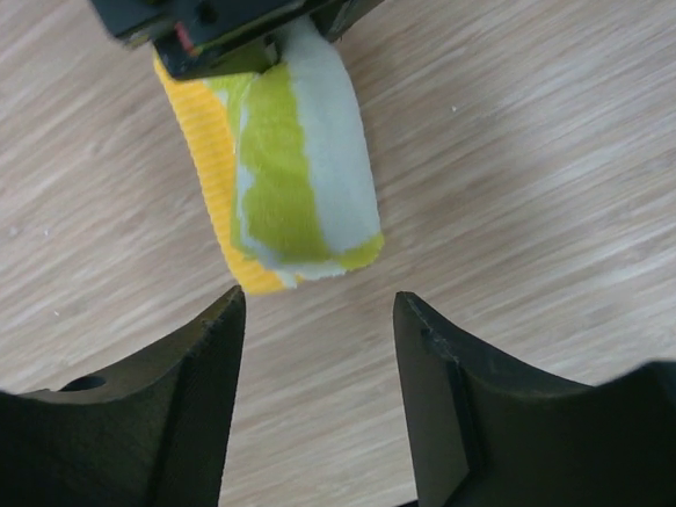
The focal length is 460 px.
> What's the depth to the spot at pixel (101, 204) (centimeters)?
approx. 22.2 centimetres
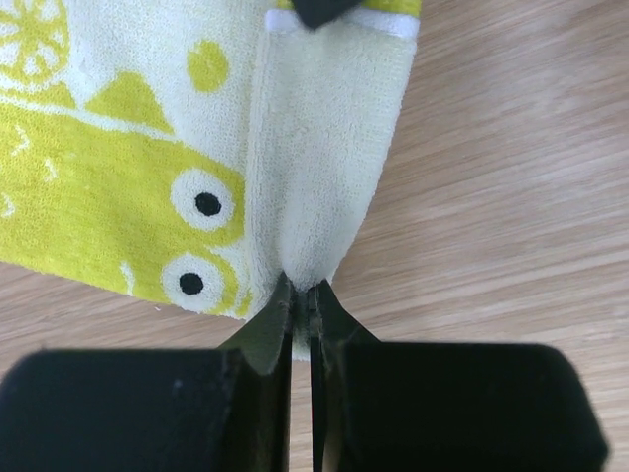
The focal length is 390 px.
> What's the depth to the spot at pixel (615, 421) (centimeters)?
approx. 15.9 centimetres
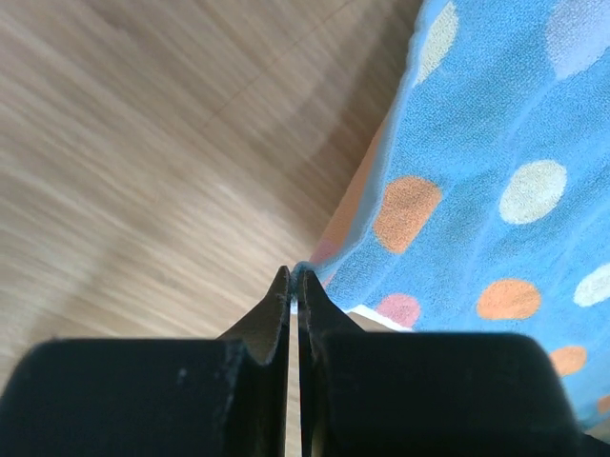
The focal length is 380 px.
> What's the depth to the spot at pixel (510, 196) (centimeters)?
approx. 21.9 centimetres
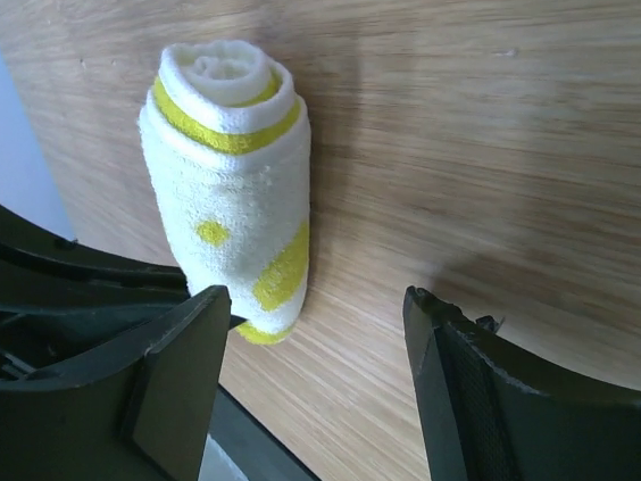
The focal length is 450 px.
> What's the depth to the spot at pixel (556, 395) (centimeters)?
approx. 6.4 centimetres
